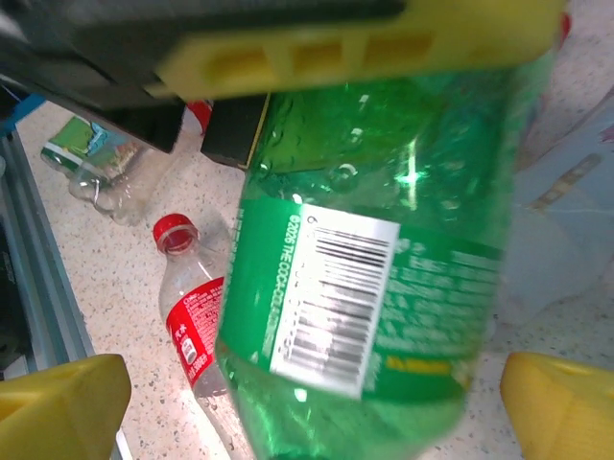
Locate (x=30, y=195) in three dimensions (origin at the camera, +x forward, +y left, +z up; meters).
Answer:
(0.416, 0.312, 0.042)

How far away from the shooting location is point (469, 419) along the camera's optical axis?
204mm

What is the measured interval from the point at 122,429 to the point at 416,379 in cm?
26.7

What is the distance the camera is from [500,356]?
214 mm

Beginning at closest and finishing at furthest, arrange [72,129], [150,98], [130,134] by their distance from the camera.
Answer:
[150,98]
[130,134]
[72,129]

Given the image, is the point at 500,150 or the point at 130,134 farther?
the point at 130,134

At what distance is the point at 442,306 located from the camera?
0.065 m

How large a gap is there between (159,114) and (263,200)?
0.149 ft

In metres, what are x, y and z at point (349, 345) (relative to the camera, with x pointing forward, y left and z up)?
(0.063, -0.007, -0.019)

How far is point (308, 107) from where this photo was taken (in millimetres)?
71

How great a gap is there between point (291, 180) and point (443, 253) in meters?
0.030

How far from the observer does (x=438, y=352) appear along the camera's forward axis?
65 mm

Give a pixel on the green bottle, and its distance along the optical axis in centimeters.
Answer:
(374, 249), 6.2 centimeters

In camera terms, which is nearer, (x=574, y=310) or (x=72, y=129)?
(x=574, y=310)

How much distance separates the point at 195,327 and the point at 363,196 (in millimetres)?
170

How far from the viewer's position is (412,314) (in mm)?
63

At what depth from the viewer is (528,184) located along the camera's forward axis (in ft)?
0.629

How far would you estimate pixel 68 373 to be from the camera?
0.079 meters
